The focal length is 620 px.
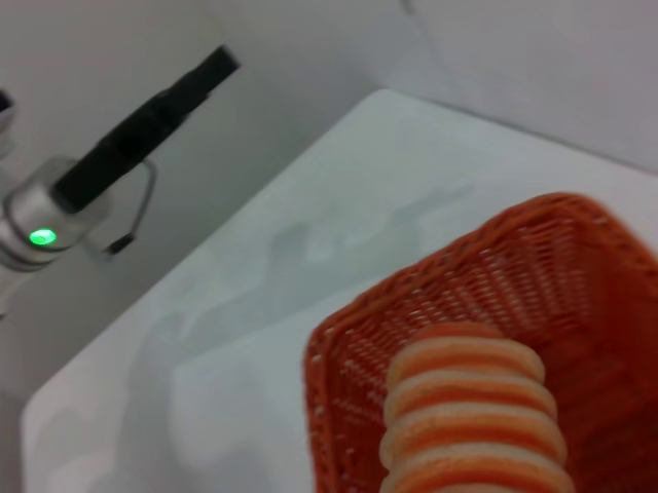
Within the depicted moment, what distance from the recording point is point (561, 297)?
1.282 ft

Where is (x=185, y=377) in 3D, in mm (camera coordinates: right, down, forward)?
(-155, 134, 644)

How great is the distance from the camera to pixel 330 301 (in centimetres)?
58.7

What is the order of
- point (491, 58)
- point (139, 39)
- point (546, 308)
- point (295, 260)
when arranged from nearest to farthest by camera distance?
point (546, 308)
point (491, 58)
point (295, 260)
point (139, 39)

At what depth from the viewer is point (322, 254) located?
647 mm

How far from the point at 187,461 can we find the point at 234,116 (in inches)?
28.63

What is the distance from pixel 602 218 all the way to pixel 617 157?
0.17 metres

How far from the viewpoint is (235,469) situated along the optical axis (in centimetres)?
51.2

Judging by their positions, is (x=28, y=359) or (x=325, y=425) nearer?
(x=325, y=425)

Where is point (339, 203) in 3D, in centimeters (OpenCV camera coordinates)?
(0.4, -4.9, 69.2)

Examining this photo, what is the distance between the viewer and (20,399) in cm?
115.2

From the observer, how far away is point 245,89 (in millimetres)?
1128

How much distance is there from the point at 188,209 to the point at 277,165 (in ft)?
0.63

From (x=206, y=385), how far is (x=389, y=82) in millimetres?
406

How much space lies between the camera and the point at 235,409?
1.853ft

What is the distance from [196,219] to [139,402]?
0.57 meters

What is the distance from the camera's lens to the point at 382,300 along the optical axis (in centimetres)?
39.1

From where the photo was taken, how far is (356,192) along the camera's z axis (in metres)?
0.69

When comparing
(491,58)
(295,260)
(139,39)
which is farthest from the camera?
(139,39)

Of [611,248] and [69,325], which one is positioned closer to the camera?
[611,248]

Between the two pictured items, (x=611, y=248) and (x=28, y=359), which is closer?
(x=611, y=248)

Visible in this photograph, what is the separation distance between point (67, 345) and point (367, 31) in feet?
2.73

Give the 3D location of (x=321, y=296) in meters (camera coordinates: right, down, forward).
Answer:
(-0.014, 0.047, 0.602)
